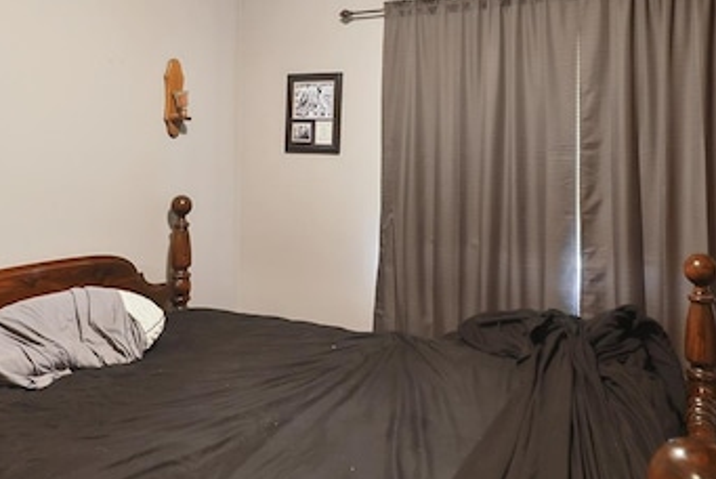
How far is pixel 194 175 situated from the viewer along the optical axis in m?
3.53

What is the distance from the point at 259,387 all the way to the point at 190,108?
184cm

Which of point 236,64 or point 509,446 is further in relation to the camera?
point 236,64

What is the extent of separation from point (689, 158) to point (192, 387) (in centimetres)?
203

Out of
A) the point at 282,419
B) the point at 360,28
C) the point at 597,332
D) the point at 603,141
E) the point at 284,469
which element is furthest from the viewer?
the point at 360,28

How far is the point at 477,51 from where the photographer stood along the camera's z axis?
3068 millimetres

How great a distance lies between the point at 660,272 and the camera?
8.84 ft

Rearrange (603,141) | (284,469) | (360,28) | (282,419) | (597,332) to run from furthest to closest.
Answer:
(360,28) → (603,141) → (597,332) → (282,419) → (284,469)

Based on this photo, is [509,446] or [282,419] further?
[282,419]

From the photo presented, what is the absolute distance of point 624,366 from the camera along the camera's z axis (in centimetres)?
211

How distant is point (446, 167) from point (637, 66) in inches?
34.5

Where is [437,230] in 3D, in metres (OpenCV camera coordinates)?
(0.37, -0.04, 3.16)

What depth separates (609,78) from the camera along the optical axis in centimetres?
280

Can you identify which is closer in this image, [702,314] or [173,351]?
[702,314]

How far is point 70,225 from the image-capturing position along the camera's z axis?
2887 mm

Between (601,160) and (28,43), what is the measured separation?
2351 mm

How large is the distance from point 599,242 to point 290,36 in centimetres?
191

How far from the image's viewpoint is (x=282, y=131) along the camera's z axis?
3.66 m

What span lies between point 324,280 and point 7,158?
1.61 metres

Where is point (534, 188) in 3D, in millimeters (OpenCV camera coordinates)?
(756, -218, 2940)

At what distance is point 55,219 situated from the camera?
2.82 m

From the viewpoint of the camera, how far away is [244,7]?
3771mm

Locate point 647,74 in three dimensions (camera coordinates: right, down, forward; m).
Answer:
(1.15, -0.65, 2.74)
